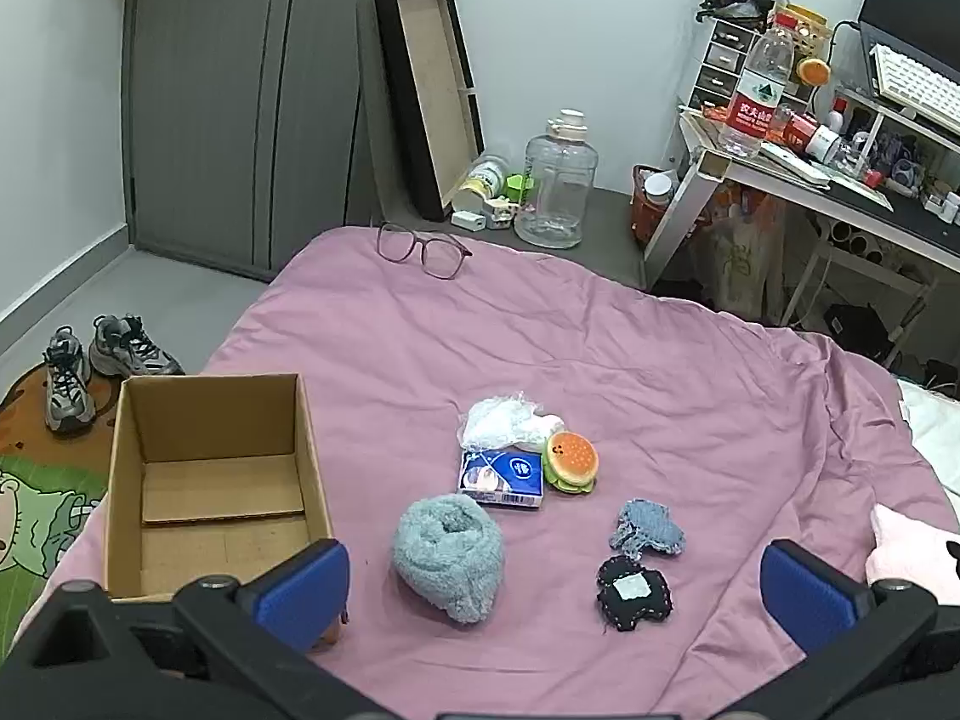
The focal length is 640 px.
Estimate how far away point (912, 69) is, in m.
0.93
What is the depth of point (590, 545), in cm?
53.8
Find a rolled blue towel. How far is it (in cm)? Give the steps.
Pixel: (450, 554)
Edges: (401, 515), (498, 586)
Size in pixels = √((498 - 401)² + (586 - 515)²) = 120 px
Physical size ≈ 9.0 cm
Distance from the camera = focal length × physical size / size in pixels = 640 × 9.0 / 120 = 48.0 cm
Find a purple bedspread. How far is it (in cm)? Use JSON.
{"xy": [692, 405], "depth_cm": 73.2}
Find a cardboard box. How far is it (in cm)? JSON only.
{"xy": [212, 482], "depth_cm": 48.2}
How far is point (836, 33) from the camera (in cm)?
102.3
